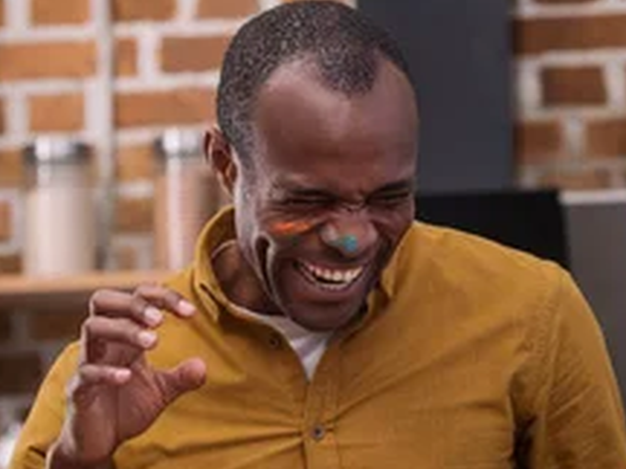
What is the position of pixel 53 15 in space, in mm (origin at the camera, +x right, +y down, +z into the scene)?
(-420, -355, 6818)

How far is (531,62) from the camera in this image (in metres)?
6.63

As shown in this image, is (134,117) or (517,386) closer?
(517,386)

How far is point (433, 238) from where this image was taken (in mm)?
4060

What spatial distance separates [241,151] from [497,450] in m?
0.38

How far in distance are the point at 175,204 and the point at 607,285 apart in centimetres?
67

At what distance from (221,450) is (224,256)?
0.23 metres

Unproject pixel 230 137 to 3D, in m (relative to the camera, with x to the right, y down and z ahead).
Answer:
(-0.08, -0.09, 3.90)

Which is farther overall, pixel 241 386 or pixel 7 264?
pixel 7 264

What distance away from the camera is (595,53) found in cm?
662

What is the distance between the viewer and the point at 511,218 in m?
5.98

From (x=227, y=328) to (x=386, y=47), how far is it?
1.12ft

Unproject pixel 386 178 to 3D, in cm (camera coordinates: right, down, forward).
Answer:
(6, -5, 362)

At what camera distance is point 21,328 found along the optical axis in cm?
676

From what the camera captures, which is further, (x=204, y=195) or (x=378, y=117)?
(x=204, y=195)

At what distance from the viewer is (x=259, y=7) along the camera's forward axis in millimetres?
6736

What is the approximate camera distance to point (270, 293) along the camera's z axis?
152 inches

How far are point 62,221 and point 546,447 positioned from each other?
2586 millimetres

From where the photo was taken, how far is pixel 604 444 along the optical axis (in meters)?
3.95

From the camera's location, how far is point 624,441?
398 centimetres

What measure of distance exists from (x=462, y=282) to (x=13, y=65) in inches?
114
